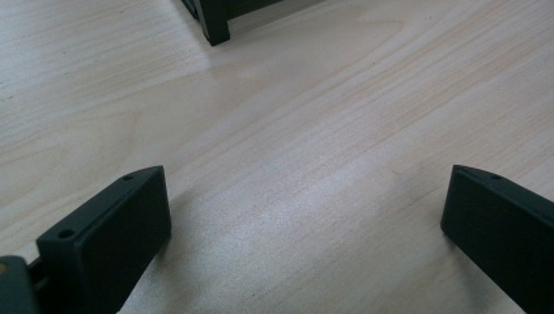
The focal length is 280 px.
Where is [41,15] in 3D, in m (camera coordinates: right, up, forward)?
(-0.106, 0.064, 0.126)

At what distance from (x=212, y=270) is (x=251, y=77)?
7.0cm

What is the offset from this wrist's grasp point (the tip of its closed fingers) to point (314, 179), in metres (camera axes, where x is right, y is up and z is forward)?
(0.002, 0.000, -0.023)

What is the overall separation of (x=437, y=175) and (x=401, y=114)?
2.5 cm

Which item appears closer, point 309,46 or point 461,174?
point 461,174

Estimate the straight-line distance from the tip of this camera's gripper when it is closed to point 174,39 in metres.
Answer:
0.078

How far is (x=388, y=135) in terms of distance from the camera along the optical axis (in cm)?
9.8

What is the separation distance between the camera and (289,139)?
97mm

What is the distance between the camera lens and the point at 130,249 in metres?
0.062

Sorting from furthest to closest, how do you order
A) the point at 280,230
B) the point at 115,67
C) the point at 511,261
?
the point at 115,67, the point at 280,230, the point at 511,261

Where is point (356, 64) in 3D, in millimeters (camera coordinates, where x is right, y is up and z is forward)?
(31, 37, 113)

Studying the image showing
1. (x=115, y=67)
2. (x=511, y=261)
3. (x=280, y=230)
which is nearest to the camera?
(x=511, y=261)

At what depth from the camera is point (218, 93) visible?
0.348 feet

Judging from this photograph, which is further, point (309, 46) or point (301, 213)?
point (309, 46)

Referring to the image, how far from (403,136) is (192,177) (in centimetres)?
7.2

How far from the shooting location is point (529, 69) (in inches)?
4.43

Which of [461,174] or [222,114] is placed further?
[222,114]

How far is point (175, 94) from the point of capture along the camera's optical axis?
0.346 feet

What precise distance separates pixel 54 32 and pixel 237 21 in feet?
0.258

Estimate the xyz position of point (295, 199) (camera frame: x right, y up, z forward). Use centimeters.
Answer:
(0.6, -1.3, 8.7)

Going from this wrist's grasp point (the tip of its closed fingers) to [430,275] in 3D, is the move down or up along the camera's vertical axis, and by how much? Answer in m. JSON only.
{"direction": "down", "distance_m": 0.025}

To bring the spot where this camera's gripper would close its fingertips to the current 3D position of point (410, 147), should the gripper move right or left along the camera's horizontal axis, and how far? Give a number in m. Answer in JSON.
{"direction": "right", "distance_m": 0.036}

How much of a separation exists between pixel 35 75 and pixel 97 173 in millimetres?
55

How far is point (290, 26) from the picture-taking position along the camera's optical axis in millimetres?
123

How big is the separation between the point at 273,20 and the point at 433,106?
0.247ft

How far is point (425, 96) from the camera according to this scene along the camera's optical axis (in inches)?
4.16

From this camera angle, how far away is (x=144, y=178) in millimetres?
69
